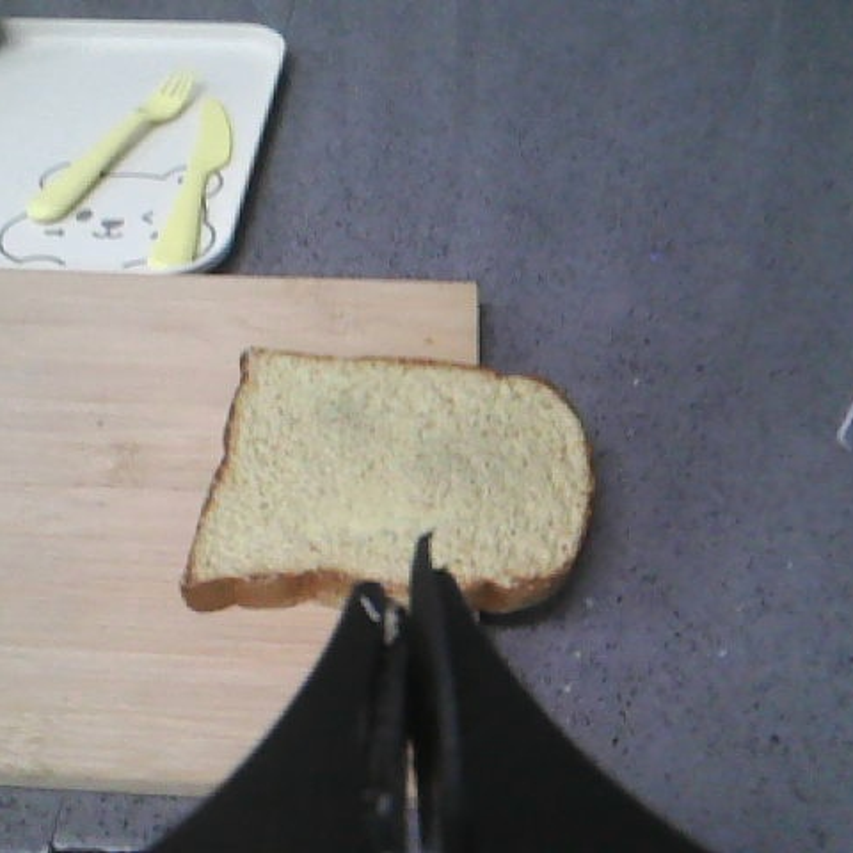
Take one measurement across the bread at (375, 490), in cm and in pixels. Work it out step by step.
Real size ≈ 13.9 cm
Endpoints: (215, 478), (588, 506)
Apparent size = √((588 − 215)² + (506 − 478)²) = 374 px
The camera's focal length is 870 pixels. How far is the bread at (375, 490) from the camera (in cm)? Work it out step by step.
Distance from the camera = focal length × real size / apparent size = 870 × 13.9 / 374 = 32.3 cm
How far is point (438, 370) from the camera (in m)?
0.36
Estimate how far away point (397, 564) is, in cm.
30.2
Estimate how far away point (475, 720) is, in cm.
7.9
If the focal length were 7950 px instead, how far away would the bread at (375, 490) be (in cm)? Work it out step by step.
Distance from the camera = focal length × real size / apparent size = 7950 × 13.9 / 374 = 295.5 cm
